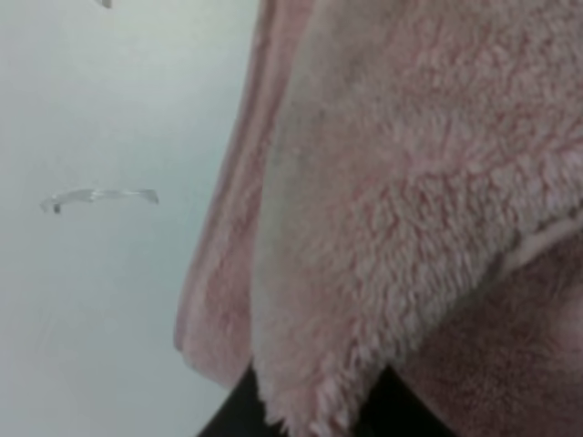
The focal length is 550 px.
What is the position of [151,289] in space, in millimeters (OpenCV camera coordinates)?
(-57, 28, 228)

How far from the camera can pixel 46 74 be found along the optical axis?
222 mm

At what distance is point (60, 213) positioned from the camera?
0.232 meters

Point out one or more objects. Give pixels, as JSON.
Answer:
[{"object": "fluffy towel", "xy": [392, 209]}]

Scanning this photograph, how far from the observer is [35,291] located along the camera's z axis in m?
0.243

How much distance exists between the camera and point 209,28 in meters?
0.206

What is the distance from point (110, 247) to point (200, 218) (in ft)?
0.142

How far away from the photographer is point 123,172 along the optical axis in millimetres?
221

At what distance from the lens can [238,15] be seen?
7.93 inches

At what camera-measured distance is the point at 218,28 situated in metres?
0.205

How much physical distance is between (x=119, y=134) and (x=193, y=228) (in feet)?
0.157

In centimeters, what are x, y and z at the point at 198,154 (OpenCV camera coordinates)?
(-3.5, -2.7, 21.4)

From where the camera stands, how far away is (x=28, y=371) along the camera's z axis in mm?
251

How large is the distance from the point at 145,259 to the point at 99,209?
0.028 metres

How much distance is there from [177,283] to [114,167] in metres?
0.053
